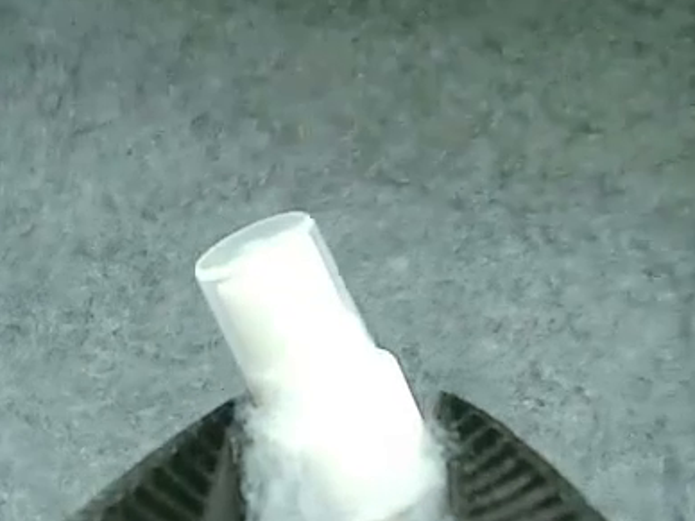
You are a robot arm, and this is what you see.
(1) For this image, determine the depth of the spot at 588,197. (in meters) Format: JSON
Solution: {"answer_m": 0.338}
(2) Need depth of the spot at 595,281 from the camera. (in meters) Format: JSON
Solution: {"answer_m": 0.334}
(3) Looking at this photo, is the spot at 520,242 farther from the camera than the spot at 584,520? Format: JSON
Solution: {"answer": true}
(4) what depth is the spot at 316,289 at
(in meters) Format: JSON
Solution: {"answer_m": 0.110}
(5) Compute the norm of the vector from the spot at 595,281 to the spot at 278,376. (in meters) Format: JSON
Solution: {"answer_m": 0.249}
(6) delta depth the spot at 581,99 vs the spot at 278,376? (in meters) Format: JSON
Solution: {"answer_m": 0.233}
